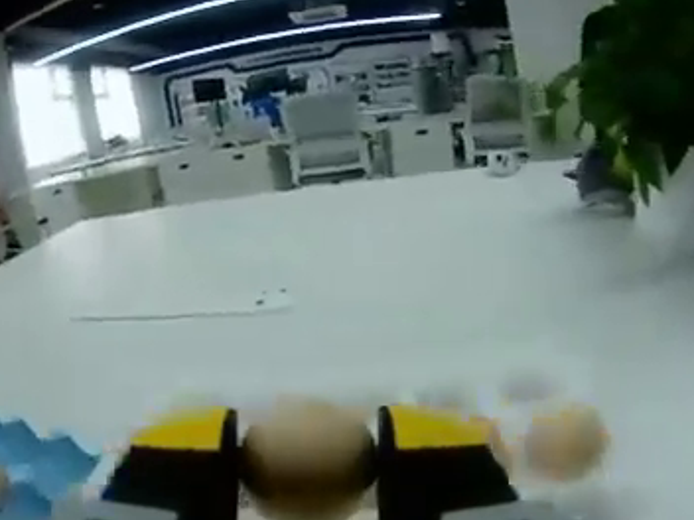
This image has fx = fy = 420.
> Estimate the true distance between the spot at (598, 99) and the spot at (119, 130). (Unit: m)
6.526
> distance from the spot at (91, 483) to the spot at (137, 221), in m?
0.821
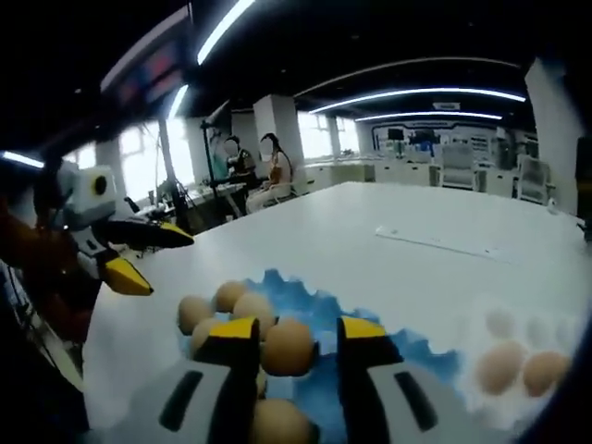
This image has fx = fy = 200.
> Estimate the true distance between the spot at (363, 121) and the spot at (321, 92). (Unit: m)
2.535
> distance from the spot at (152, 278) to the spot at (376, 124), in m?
7.358
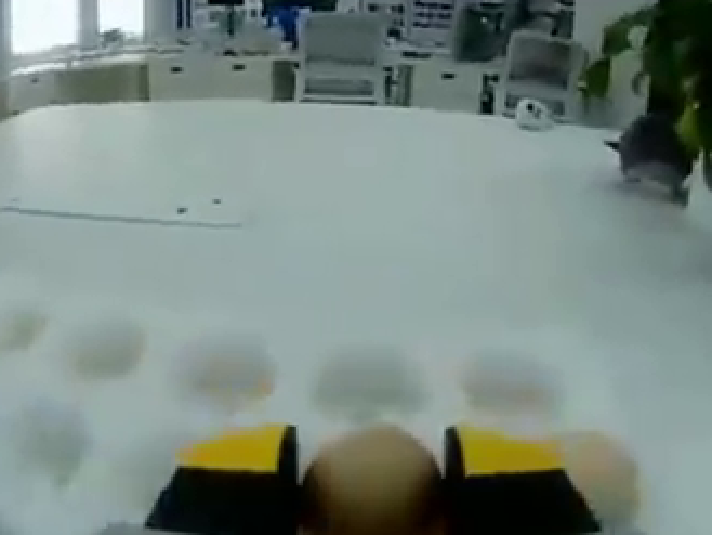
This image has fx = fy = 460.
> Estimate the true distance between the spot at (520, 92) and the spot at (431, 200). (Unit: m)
2.269
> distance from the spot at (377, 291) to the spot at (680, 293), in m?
0.221
